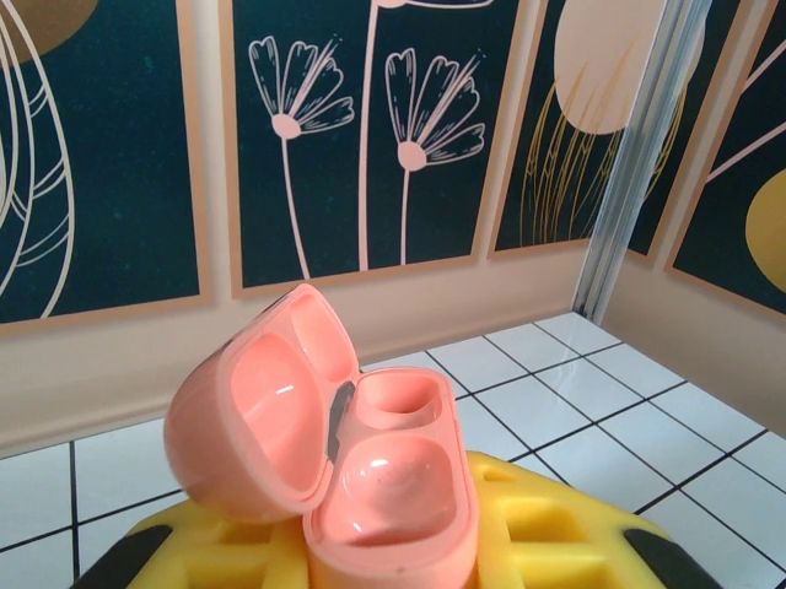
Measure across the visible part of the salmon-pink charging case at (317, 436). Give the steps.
True span: about 4.1 cm
Endpoints: (207, 358), (476, 550)
Apparent span = sqrt((476 - 207)^2 + (550 - 358)^2) = 330 px
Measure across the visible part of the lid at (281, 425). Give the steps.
True span: about 2.4 cm
Endpoints: (218, 351), (328, 480)
Apparent span = sqrt((328 - 218)^2 + (480 - 351)^2) = 170 px
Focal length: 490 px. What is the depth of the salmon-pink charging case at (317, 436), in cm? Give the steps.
Distance = focal length * true span / apparent span = 490 * 4.1 / 330 = 6.1 cm
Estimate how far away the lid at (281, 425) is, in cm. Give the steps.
Distance = focal length * true span / apparent span = 490 * 2.4 / 170 = 6.9 cm
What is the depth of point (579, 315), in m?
0.779
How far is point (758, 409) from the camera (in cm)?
64.2
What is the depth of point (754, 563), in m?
0.408
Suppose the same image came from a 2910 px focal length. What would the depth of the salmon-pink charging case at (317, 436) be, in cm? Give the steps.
Distance = focal length * true span / apparent span = 2910 * 4.1 / 330 = 36.2 cm
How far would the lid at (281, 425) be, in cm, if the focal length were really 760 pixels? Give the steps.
Distance = focal length * true span / apparent span = 760 * 2.4 / 170 = 10.7 cm
